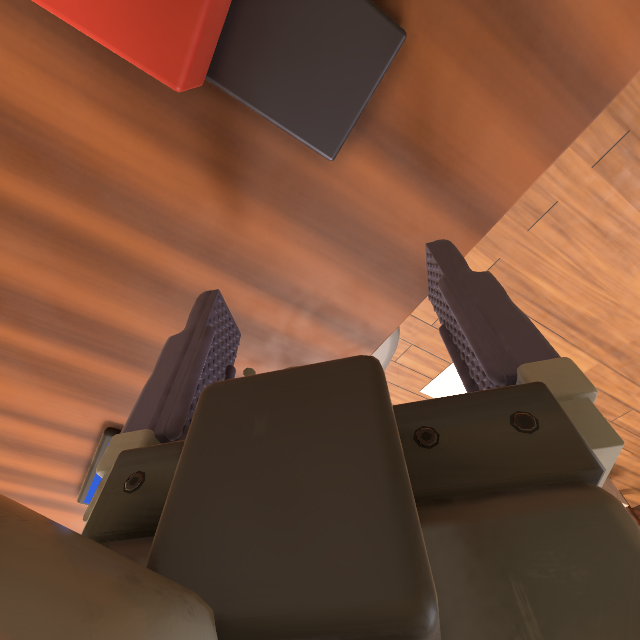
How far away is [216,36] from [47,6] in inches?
1.77

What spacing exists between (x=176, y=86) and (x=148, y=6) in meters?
0.018

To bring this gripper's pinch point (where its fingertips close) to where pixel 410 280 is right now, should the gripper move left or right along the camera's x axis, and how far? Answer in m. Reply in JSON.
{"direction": "right", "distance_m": 0.049}

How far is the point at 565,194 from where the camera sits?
3.359 feet

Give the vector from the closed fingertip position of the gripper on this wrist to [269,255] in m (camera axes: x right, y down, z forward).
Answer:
(-0.029, -0.022, 0.027)

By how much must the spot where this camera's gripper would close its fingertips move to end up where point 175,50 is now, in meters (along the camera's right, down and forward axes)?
(-0.043, -0.064, -0.059)

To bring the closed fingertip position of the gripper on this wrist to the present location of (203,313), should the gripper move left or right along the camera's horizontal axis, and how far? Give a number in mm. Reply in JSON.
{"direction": "left", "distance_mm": 50}

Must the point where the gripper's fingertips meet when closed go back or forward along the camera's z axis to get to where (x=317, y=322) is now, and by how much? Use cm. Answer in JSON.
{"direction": "forward", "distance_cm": 5.5}

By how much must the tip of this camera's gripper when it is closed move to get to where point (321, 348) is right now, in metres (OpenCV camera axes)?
(-0.001, 0.031, 0.068)

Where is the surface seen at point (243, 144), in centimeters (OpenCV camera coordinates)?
(-3.3, -7.7, 15.2)

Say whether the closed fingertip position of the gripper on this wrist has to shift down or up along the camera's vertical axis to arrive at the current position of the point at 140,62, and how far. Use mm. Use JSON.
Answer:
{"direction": "up", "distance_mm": 62}

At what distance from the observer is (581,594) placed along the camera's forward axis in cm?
4.4

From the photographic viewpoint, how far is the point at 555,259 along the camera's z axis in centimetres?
115.6

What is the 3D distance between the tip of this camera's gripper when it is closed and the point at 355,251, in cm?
3.9

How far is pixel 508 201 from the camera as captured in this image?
170 mm

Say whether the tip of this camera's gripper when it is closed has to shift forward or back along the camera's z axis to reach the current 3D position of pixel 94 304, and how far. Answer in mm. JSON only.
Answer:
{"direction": "forward", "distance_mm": 43}

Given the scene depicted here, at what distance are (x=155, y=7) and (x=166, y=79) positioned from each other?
0.052 ft

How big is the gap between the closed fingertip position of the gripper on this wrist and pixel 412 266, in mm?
61

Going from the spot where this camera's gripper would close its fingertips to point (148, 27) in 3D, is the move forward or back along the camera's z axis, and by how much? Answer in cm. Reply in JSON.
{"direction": "back", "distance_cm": 6.2}

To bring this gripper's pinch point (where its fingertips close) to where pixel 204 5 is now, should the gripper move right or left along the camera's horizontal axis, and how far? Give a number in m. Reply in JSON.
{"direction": "left", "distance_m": 0.033}
